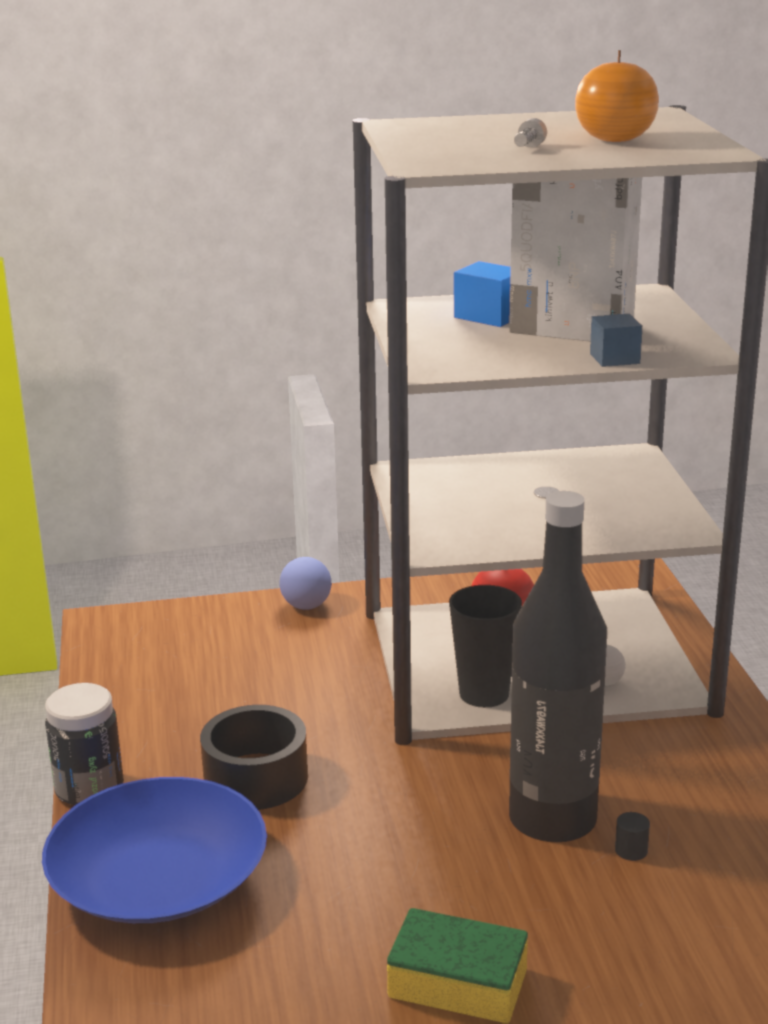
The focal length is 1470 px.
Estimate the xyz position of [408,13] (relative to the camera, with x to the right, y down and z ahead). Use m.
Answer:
(0.056, -1.132, 3.346)

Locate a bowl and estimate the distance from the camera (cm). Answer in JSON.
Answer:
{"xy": [154, 849], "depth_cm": 123.2}

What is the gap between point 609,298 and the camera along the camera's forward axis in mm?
1289

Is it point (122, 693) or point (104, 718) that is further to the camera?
point (122, 693)

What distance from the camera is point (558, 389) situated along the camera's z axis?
383.1 centimetres

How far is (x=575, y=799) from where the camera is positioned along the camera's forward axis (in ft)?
4.004

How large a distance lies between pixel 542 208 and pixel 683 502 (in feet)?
1.059

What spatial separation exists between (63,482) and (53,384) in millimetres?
258

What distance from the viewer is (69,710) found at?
1.258 metres

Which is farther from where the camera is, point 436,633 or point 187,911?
point 436,633

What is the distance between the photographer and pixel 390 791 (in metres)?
1.305

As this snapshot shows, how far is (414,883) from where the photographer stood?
3.914 feet

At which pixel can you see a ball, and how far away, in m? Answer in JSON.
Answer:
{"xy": [305, 583], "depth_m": 1.569}

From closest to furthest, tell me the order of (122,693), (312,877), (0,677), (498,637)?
(312,877)
(498,637)
(122,693)
(0,677)

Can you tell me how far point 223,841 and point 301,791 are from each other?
10.1 centimetres

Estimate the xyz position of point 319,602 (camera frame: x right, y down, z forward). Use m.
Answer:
(-0.069, 0.097, 1.585)

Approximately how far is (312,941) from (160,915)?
11.9cm

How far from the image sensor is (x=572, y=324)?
1312 millimetres

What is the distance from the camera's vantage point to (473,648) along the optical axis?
1.373 m
